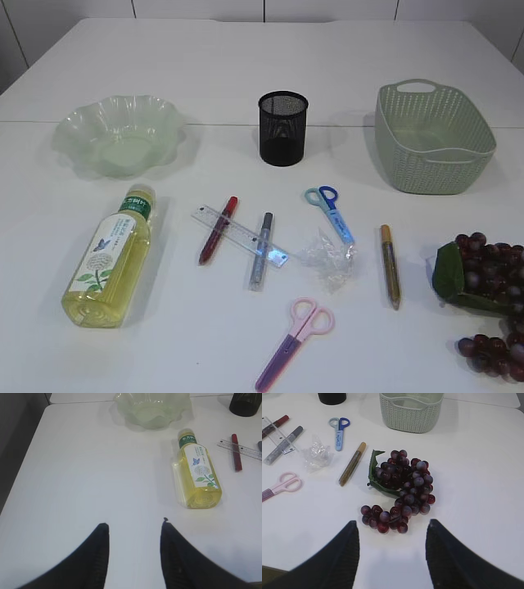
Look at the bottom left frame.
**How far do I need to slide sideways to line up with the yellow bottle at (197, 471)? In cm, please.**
12 cm to the right.

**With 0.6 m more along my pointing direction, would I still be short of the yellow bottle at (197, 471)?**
No.

